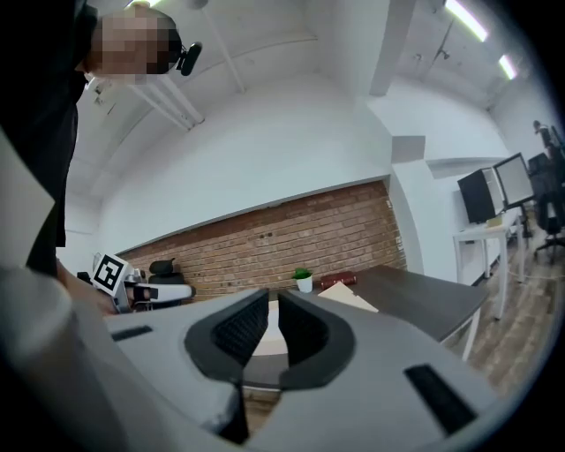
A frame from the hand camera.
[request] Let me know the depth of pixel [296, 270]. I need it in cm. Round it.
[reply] 89
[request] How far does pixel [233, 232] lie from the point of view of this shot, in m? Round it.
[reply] 1.16
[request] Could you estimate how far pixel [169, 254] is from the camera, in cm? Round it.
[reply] 130
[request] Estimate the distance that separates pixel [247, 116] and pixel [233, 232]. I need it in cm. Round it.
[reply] 121
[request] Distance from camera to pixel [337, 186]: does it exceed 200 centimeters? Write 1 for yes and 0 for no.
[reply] 0
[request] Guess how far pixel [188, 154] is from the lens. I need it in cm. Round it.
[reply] 125
